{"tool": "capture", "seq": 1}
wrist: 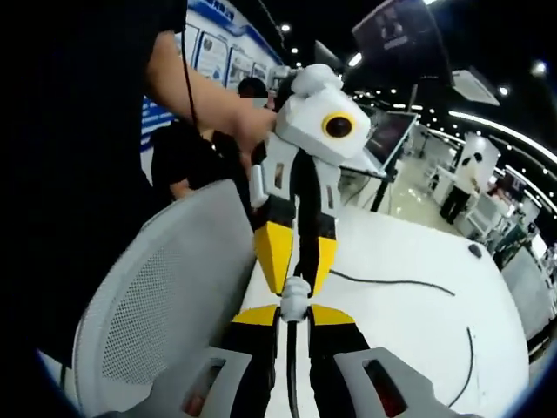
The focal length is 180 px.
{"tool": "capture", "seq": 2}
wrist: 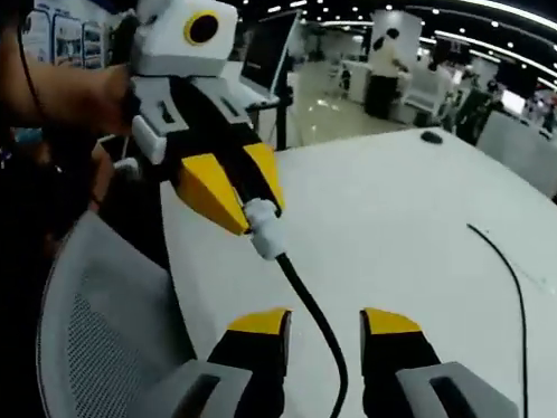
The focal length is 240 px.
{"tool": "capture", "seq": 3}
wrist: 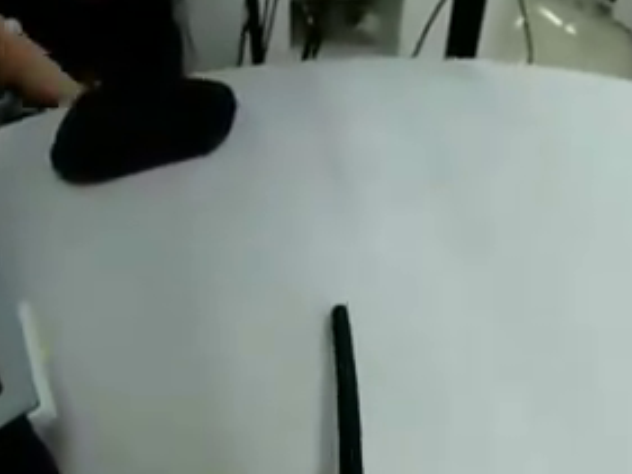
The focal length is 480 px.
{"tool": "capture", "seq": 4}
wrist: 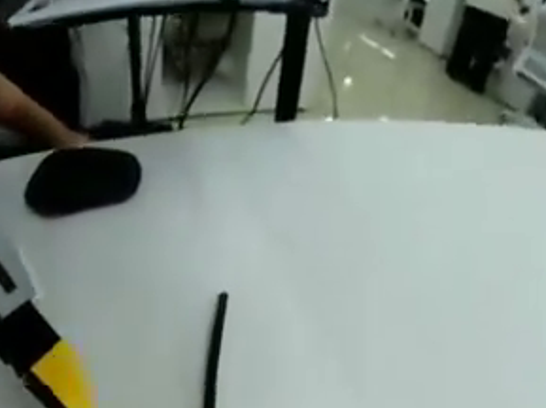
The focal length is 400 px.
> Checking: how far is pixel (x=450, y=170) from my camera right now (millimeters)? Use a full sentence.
Measured from the camera, pixel (x=450, y=170) is 431 mm away.
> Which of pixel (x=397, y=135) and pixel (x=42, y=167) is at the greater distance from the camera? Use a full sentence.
Between pixel (x=42, y=167) and pixel (x=397, y=135), the one that lies farther from the camera is pixel (x=397, y=135).
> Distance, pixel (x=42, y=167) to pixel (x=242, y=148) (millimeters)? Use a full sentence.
Taking depth into account, pixel (x=42, y=167) and pixel (x=242, y=148) are 189 mm apart.
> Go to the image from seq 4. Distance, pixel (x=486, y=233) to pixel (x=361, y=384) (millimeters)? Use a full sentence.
Measured point to point, pixel (x=486, y=233) and pixel (x=361, y=384) are 223 mm apart.
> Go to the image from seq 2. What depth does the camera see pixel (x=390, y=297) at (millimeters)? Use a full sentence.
Measured from the camera, pixel (x=390, y=297) is 298 mm away.
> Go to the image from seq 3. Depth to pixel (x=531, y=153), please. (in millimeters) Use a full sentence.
Along the camera's viewing axis, pixel (x=531, y=153) is 242 mm out.
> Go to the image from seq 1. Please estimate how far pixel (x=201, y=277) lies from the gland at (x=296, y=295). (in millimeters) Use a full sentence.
The vector from pixel (x=201, y=277) to the gland at (x=296, y=295) has a length of 198 mm.
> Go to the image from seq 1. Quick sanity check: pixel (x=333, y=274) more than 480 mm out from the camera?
No.
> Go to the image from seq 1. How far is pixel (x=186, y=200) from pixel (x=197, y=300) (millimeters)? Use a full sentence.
The vector from pixel (x=186, y=200) to pixel (x=197, y=300) has a length of 151 mm.
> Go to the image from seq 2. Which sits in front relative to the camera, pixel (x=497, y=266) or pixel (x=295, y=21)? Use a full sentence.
When pixel (x=497, y=266) and pixel (x=295, y=21) are compared by distance to the camera, the closer is pixel (x=497, y=266).
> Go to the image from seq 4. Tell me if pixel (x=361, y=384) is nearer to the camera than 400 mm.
Yes.
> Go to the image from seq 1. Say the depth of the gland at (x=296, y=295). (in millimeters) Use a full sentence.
The range from the camera to the gland at (x=296, y=295) is 112 mm.
